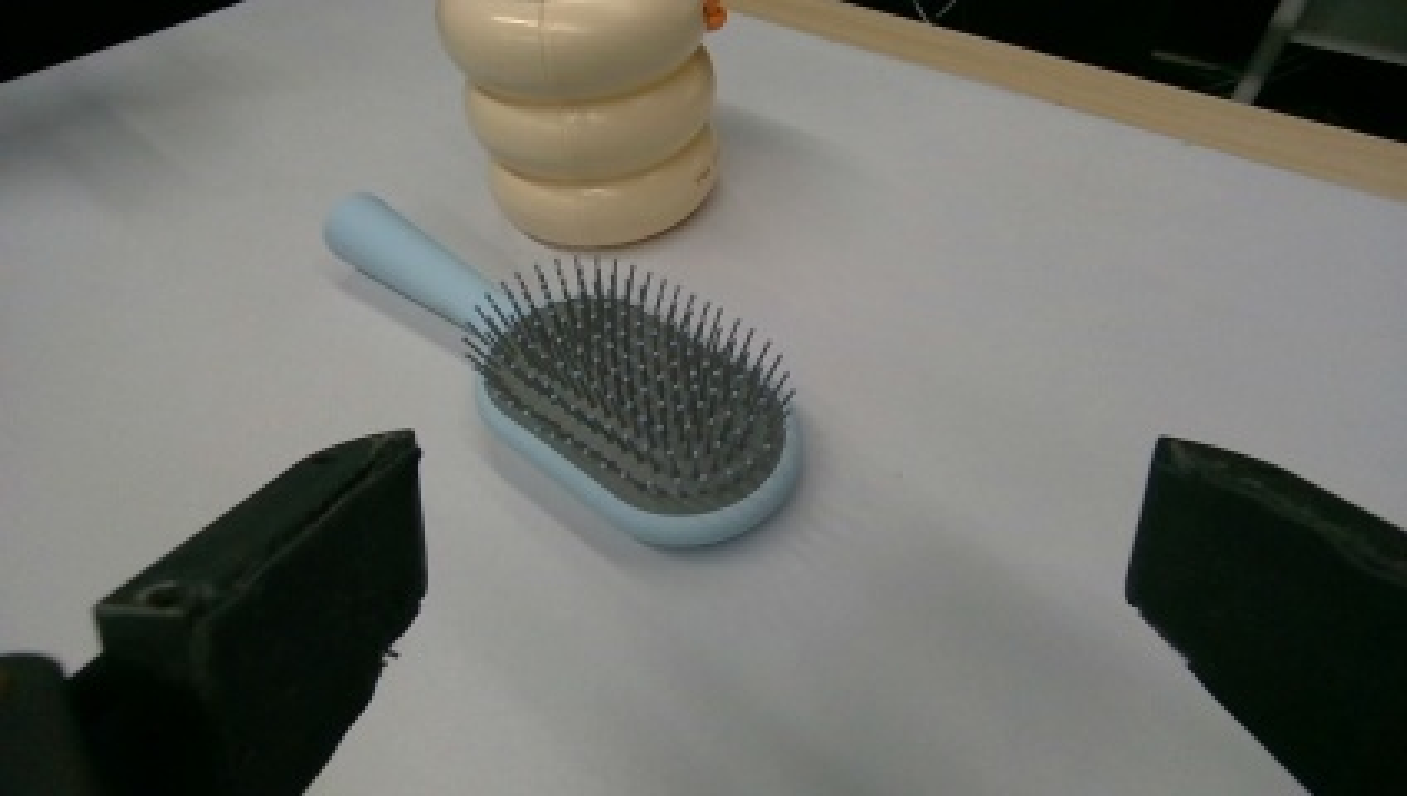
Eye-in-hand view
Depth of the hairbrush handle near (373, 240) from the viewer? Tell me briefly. Somewhere near 0.283m.
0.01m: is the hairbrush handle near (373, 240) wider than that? yes
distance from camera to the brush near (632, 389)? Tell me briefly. About 0.226m.
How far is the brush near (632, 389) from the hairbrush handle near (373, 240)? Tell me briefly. Best guess: 0.135m.
